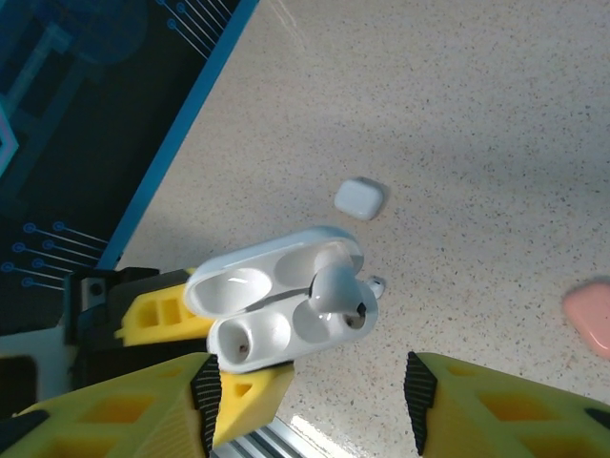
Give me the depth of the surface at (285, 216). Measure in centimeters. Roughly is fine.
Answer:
~53 cm.
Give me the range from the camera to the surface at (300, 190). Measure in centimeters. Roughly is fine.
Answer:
~53 cm.
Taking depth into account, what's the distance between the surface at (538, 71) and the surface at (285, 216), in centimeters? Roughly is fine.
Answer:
~35 cm.
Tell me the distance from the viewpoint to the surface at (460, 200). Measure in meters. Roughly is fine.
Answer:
~0.41 m.
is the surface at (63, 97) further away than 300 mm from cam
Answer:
Yes.
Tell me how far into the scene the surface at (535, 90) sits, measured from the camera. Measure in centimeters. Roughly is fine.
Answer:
~41 cm.
